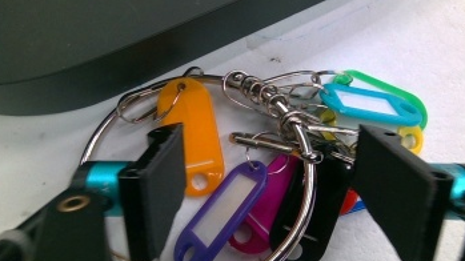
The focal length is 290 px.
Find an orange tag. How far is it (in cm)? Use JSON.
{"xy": [189, 112], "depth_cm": 11.9}
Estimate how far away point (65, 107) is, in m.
0.12
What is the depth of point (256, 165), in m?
0.12
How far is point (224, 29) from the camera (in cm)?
12.6
